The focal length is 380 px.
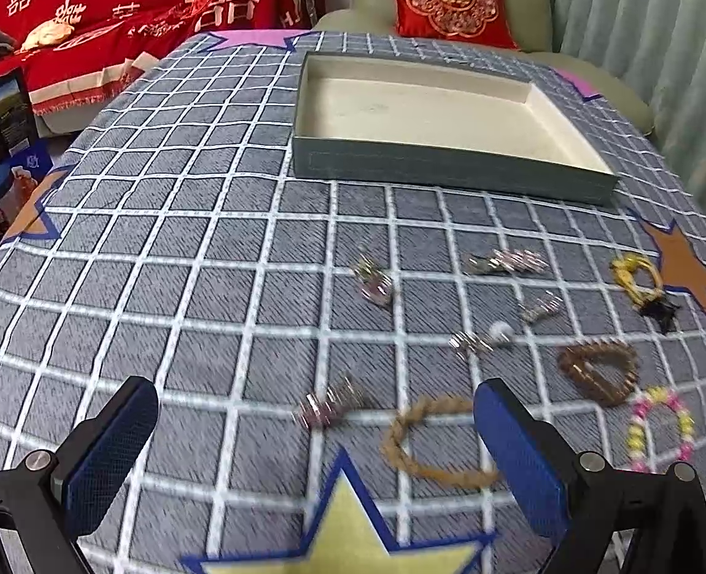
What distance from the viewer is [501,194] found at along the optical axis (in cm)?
28.5

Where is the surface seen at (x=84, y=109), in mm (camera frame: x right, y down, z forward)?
(-909, -608, 953)

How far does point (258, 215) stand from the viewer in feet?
0.799

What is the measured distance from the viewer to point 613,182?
0.898ft

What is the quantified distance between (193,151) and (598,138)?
1.612 feet

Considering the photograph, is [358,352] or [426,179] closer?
[358,352]

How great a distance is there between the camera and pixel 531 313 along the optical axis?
213mm

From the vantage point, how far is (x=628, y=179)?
34.5 cm

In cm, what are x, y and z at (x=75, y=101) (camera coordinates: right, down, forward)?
(-92.4, -62.9, 91.2)

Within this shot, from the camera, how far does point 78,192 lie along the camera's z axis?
24.3cm

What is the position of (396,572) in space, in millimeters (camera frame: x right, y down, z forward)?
(21, 119, 125)

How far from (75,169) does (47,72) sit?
1.165 meters

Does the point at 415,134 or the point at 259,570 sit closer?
the point at 259,570

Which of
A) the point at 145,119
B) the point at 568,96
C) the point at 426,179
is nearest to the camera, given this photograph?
the point at 426,179

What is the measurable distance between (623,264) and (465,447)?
20.3cm

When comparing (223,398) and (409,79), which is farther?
(409,79)

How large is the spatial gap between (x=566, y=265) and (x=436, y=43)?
0.512 metres

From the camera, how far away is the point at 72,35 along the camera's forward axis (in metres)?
1.000

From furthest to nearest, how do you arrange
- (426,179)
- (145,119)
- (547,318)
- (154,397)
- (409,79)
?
1. (409,79)
2. (145,119)
3. (426,179)
4. (547,318)
5. (154,397)

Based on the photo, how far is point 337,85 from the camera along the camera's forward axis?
38.2 centimetres

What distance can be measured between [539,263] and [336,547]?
21.2 centimetres

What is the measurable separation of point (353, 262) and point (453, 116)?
9.31 inches

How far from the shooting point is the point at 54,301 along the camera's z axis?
183 millimetres
